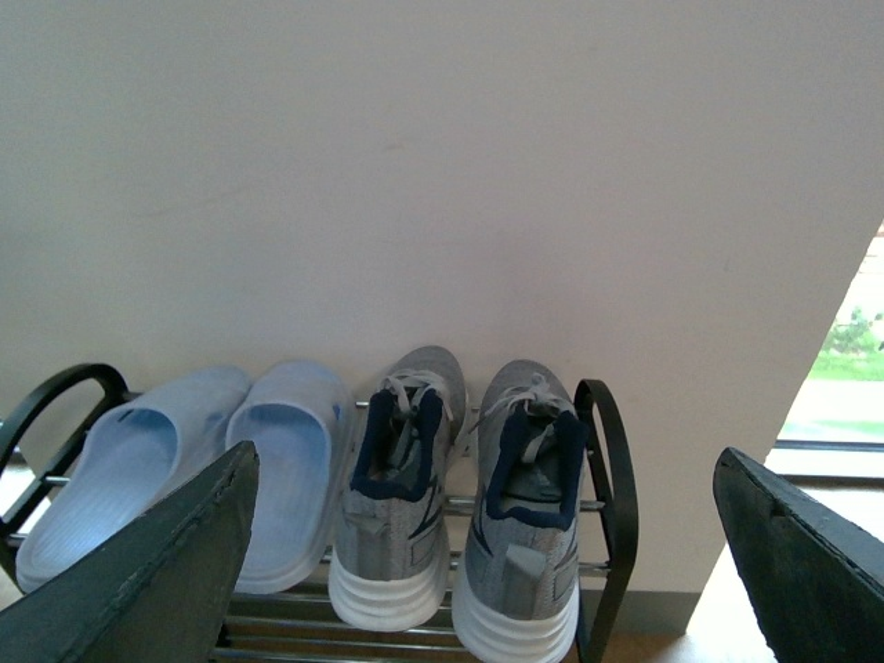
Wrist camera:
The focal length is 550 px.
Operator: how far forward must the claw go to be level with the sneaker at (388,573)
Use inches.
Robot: Roughly 5.6 in.
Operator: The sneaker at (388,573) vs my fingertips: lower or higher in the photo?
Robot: In the photo, the sneaker at (388,573) appears lower than the fingertips.
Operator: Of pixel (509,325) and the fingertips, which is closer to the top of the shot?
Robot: Pixel (509,325) is closer to the top edge than the fingertips.
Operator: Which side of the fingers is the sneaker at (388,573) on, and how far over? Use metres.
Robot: Around 0.041 m left.
